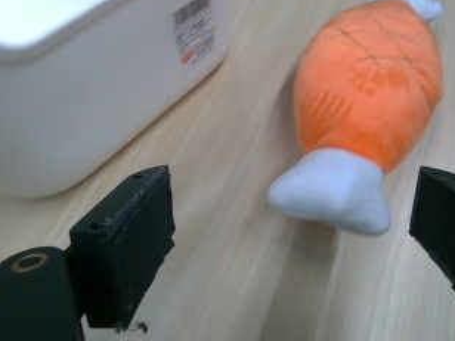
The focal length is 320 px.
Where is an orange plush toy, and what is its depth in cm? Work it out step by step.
Pixel: (370, 71)
Edge pixels: (294, 90), (428, 122)
Span in the image = √((428 - 294)² + (122 - 90)²) = 138 px
Actual span ≈ 6.8 cm
Depth = focal length × actual span / span in the image = 320 × 6.8 / 138 = 15.8 cm
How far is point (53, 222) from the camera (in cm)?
16.9
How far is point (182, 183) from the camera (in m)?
0.181
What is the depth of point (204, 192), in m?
0.178
